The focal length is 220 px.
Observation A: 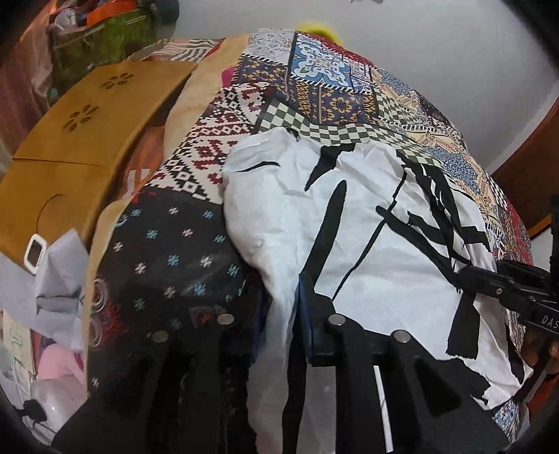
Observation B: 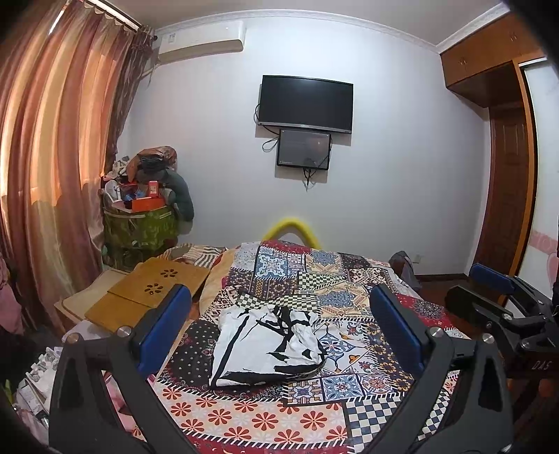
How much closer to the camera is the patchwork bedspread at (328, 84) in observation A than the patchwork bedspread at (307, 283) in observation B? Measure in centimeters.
44.7 centimetres.
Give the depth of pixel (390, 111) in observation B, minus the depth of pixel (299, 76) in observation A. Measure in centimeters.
113.6 centimetres.
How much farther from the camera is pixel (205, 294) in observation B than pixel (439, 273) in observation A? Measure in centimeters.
58.0 centimetres.
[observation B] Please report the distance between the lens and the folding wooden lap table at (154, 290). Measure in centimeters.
About 67.7 centimetres.
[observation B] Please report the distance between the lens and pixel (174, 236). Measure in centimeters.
About 167.9 centimetres.
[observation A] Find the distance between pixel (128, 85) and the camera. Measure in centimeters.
About 27.3 centimetres.
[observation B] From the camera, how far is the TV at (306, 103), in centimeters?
About 145.0 centimetres.
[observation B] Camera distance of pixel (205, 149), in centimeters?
About 164.7 centimetres.
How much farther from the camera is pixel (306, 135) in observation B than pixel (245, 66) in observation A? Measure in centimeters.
122.0 centimetres.
